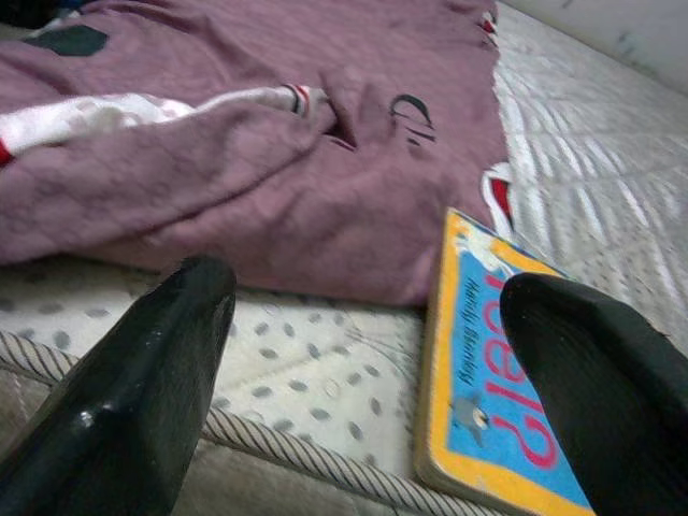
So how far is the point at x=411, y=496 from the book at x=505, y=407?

6.7 cm

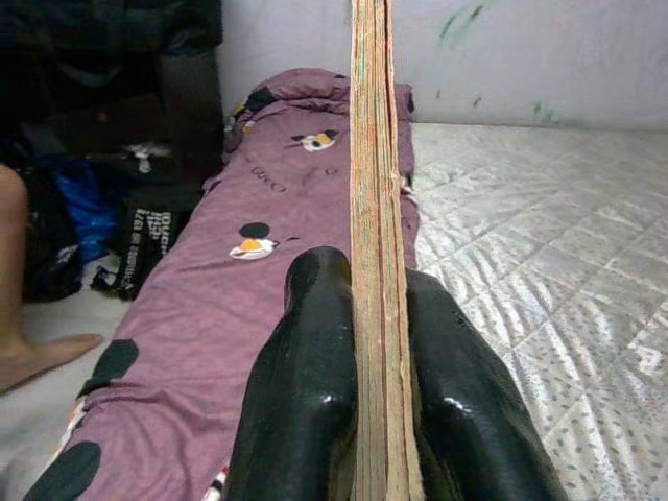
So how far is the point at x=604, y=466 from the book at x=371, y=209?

50.7 cm

